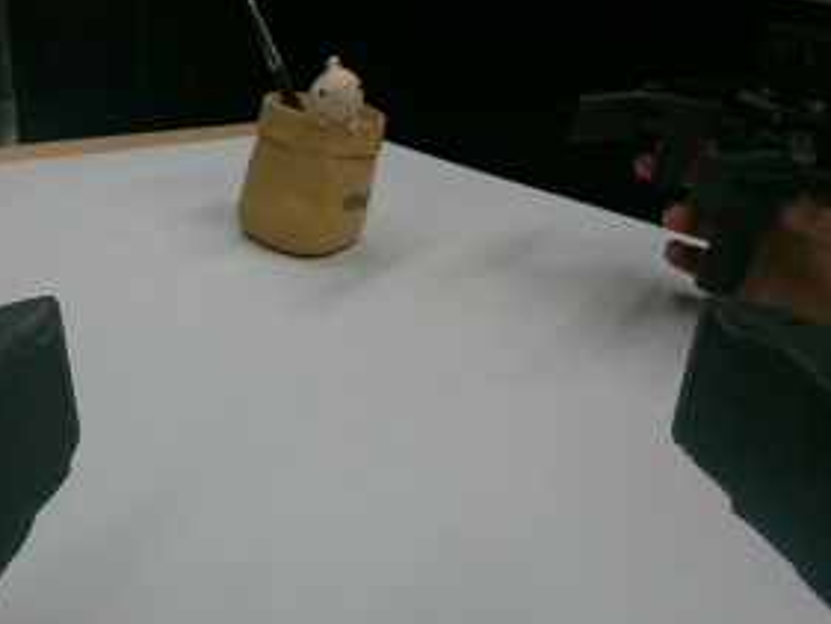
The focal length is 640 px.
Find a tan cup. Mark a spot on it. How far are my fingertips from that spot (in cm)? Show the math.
Where the fingertips would meet: at (388, 360), depth ≈ 11.2 cm
Tan cup: at (303, 205), depth ≈ 35.9 cm
Forward = object depth − fingertip depth = 35.9 − 11.2 = 24.7 cm
Right of the fingertips ≈ -2.6 cm
Down from the fingertips ≈ -8.2 cm
Total distance = √(forward² + right² + down²) = √(24.7² + (-2.6)² + (-8.2)²) = 26.2 cm
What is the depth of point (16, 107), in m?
1.705
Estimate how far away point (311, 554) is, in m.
0.186
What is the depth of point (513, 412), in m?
0.272
